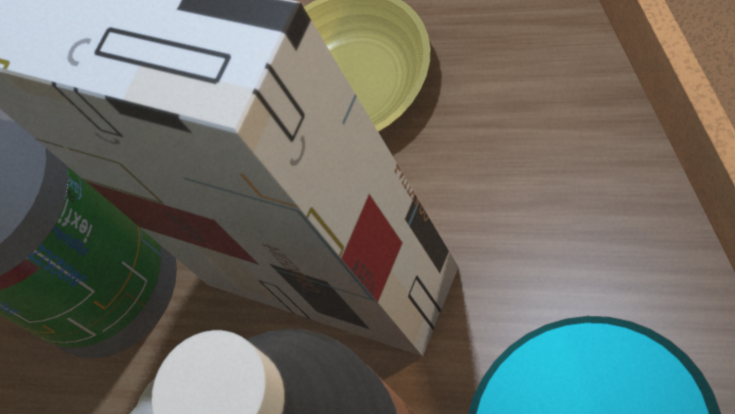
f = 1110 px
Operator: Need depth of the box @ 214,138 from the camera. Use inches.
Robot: 11.0 in
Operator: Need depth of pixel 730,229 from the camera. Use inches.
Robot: 14.9 in
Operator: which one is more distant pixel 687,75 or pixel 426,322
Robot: Pixel 426,322
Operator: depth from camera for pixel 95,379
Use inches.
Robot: 18.4 in
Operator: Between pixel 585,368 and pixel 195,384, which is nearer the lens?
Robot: Pixel 195,384
